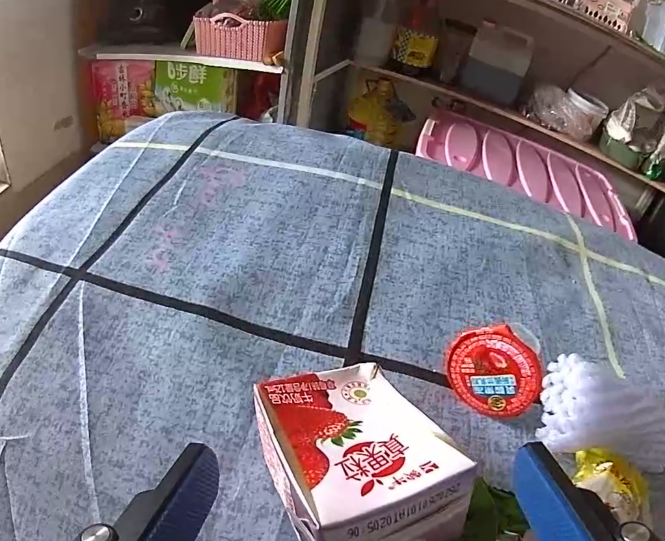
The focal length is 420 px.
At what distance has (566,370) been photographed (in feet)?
0.50

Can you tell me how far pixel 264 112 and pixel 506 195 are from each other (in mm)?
897

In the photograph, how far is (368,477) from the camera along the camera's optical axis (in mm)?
105

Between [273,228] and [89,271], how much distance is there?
0.12 metres

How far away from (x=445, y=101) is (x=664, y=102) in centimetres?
60.0

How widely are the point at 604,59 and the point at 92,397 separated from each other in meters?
1.37

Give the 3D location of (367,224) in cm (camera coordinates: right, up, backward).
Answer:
(2.3, 3.1, -28.4)

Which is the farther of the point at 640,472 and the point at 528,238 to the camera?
the point at 528,238

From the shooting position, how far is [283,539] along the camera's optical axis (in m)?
0.13

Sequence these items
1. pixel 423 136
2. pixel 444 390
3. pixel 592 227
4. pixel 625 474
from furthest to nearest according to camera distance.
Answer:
1. pixel 423 136
2. pixel 592 227
3. pixel 444 390
4. pixel 625 474

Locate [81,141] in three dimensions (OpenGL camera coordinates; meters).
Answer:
(-0.817, 0.444, -1.153)

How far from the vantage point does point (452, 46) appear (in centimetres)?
98.5

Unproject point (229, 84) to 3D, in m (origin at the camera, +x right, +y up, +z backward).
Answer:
(-0.270, 0.488, -0.998)

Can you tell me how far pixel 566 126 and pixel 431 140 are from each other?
0.41 meters

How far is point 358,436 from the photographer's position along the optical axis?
122 mm

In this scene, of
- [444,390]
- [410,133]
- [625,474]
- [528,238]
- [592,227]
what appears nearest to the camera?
[625,474]

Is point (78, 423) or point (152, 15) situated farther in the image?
point (152, 15)

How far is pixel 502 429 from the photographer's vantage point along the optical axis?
0.18 m

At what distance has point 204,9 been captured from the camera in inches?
32.84

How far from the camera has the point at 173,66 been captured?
0.97 metres

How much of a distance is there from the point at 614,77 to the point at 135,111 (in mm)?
1408

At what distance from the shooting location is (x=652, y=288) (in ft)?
0.94

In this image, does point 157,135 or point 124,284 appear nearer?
point 124,284
